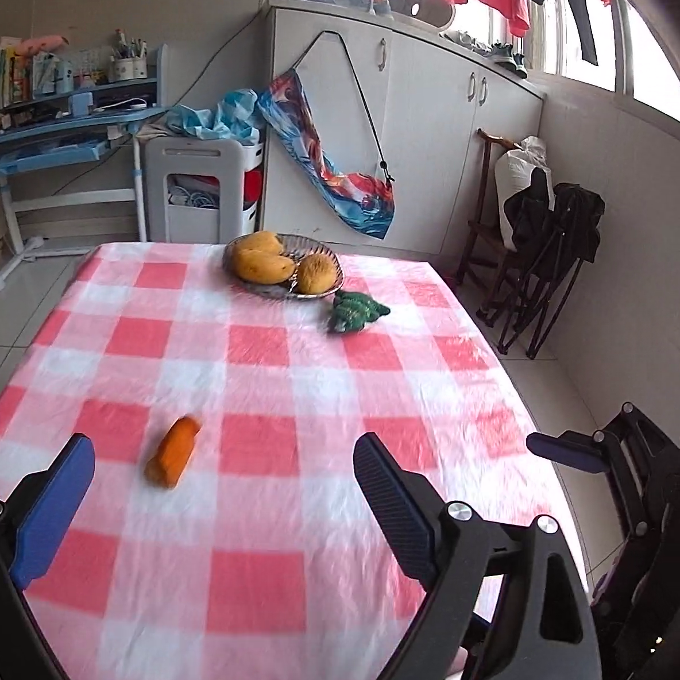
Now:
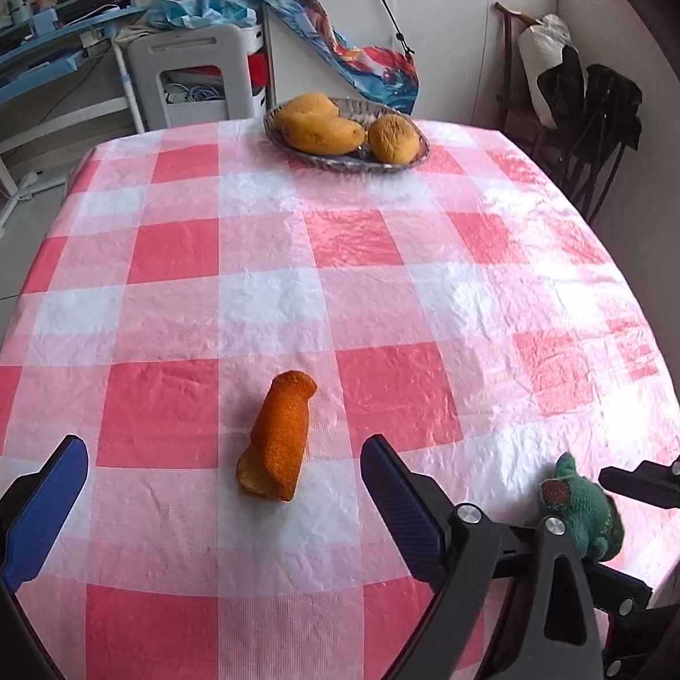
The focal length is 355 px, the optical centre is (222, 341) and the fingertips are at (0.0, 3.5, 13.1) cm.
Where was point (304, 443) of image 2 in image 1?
[188, 458]
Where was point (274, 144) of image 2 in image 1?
[225, 270]
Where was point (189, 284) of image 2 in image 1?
[143, 360]
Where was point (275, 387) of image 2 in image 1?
[175, 424]
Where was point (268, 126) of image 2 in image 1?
[226, 254]
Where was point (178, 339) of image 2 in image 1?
[129, 391]
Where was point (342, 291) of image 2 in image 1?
[239, 378]
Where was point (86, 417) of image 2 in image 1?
[64, 425]
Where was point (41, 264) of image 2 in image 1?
[48, 326]
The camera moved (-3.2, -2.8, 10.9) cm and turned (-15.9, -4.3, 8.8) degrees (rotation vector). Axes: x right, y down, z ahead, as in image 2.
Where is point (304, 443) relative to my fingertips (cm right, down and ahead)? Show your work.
Same point in image 1: (188, 458)
Lens distortion: small
Without the rotation = (188, 458) rotated by (15.9, 4.3, -8.8) degrees = (226, 357)
Shift in y = 357 - 443 = -86 px
Pixels from centre = 357 - 341 = 16 px
Depth = (focal length * move down - pixels from centre * move ahead) / shift = (355 * (-2.8) - 16 * 10.9) / (-86) = (-994 - 174.4) / (-86) = -1168.4 / (-86) = 13.6 cm
Right of the camera: about 3.3 cm
Down from the camera: about 4.1 cm
Offset = (right, down, depth) - fingertips = (3.3, 4.1, 13.6) - (0.0, 3.5, 13.1) = (3.3, 0.6, 0.5) cm
Would the fingertips close on that exact spot? maybe
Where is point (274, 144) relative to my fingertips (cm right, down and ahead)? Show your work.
Same point in image 1: (225, 270)
Lens distortion: too large to triangulate
Estimated depth: about 26.2 cm
Right of the camera: about 4.4 cm
Down from the camera: about -16.5 cm
Offset = (right, down, depth) - fingertips = (4.4, -16.5, 26.2) - (0.0, 3.5, 13.1) = (4.4, -20.0, 13.1) cm
Would the fingertips close on that exact spot? no
